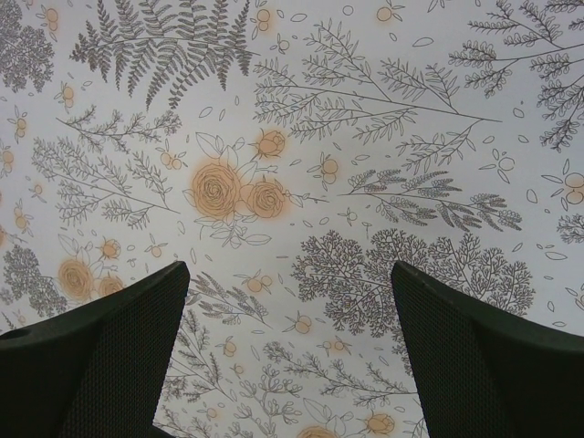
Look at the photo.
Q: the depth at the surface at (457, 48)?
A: 8.2 inches.
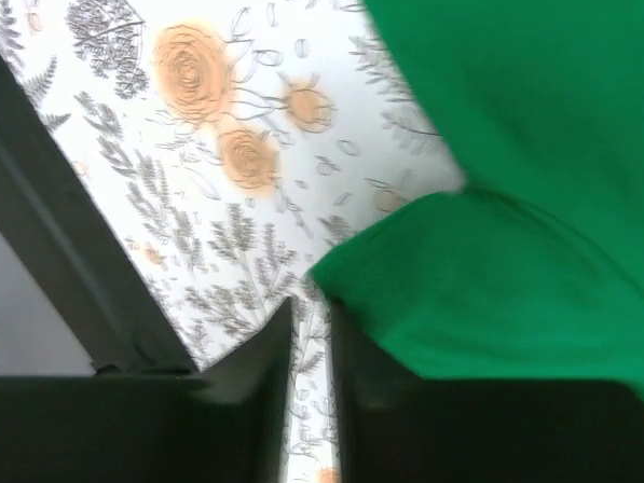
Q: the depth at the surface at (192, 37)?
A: 6.7 inches.
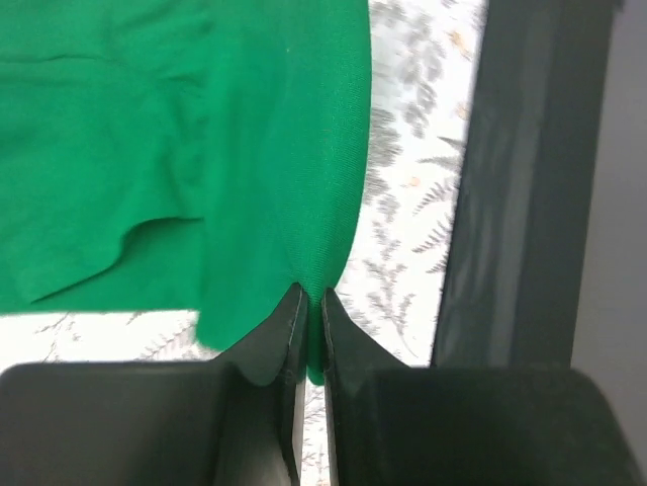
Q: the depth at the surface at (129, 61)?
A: 11.1 inches.
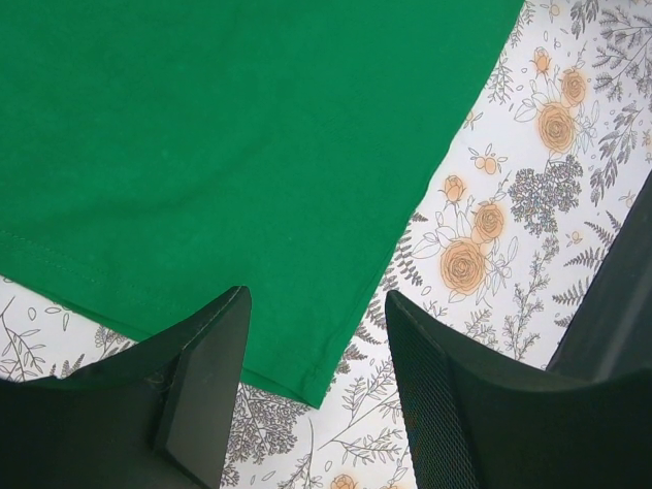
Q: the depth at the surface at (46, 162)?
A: 8.1 inches.
